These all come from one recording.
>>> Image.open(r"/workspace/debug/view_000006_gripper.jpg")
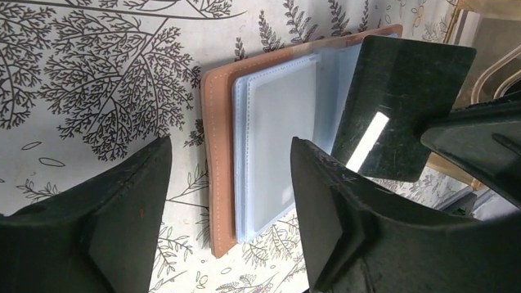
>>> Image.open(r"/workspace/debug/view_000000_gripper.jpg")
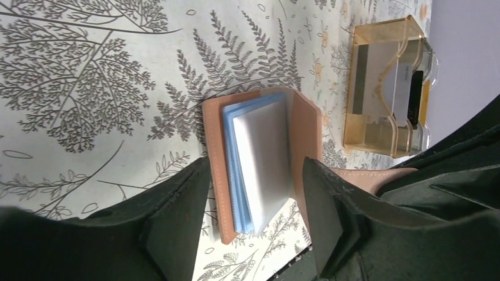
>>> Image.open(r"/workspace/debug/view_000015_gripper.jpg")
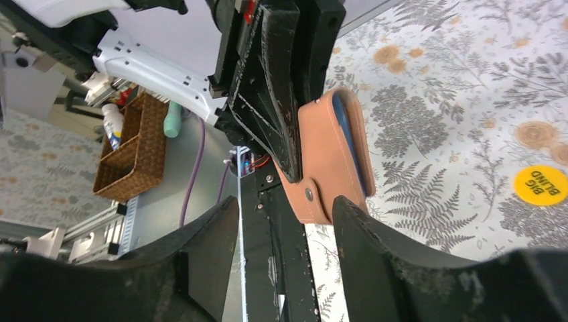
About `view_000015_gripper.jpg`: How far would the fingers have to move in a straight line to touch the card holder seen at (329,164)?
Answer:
Something like 5.3 centimetres.
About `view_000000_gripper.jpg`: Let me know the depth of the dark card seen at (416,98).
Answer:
Depth: 42.9 centimetres.
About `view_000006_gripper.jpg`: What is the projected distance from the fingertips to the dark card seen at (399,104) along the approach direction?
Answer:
3.4 centimetres in the pointing direction.
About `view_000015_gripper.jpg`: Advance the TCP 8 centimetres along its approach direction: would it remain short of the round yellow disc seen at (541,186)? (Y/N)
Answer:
Y
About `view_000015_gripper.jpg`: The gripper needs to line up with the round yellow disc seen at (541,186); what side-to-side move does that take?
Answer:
Close to 29.5 centimetres to the right.
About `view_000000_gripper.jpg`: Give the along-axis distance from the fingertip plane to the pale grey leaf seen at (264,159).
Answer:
It's 3.1 centimetres.
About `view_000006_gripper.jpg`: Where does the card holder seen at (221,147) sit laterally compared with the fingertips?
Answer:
Best guess: 0.5 centimetres to the left.
